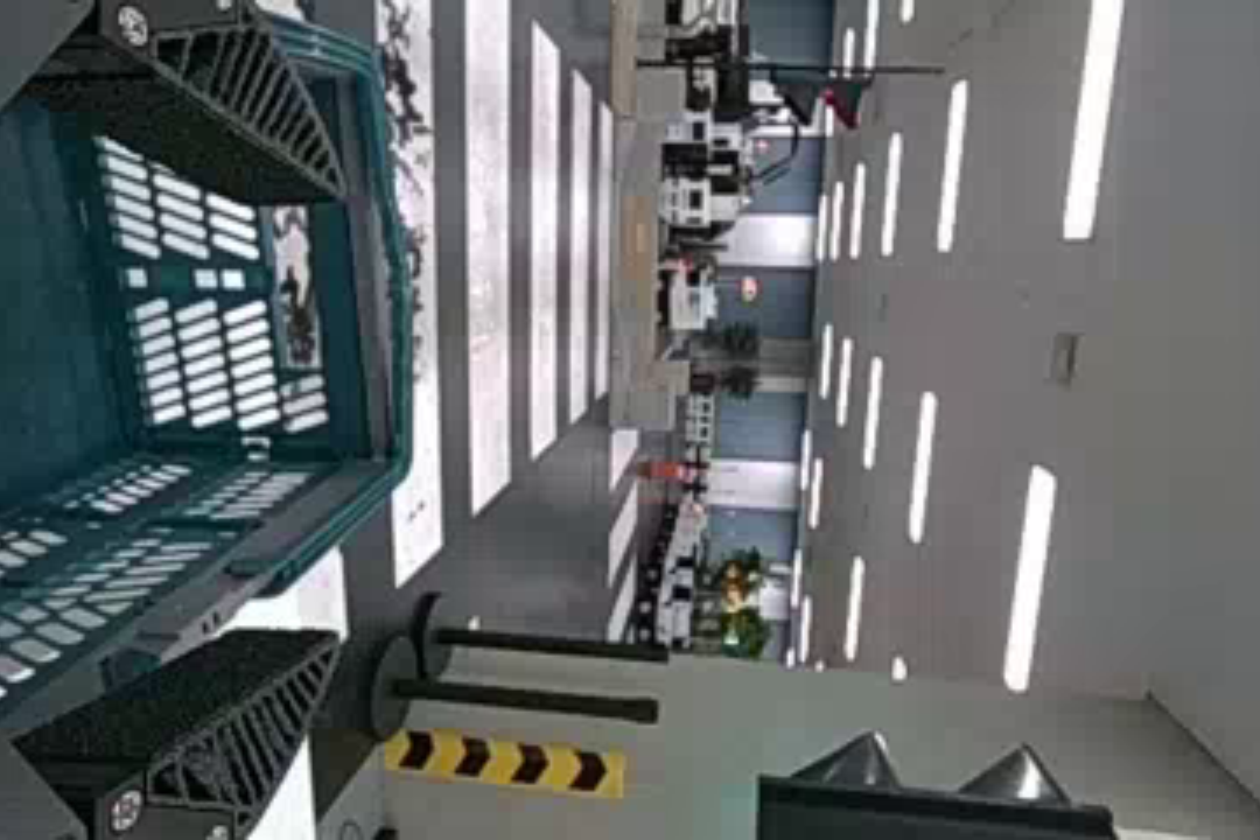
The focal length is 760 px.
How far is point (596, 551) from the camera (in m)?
6.388
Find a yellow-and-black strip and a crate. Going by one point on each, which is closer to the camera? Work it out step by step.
Yellow-and-black strip: at (439, 754), depth ~ 242.6 cm
Crate: at (145, 323), depth ~ 38.5 cm
Depths: 38.5 < 242.6
Closer to the camera: crate
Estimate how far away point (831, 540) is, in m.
10.440
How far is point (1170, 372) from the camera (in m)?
2.828
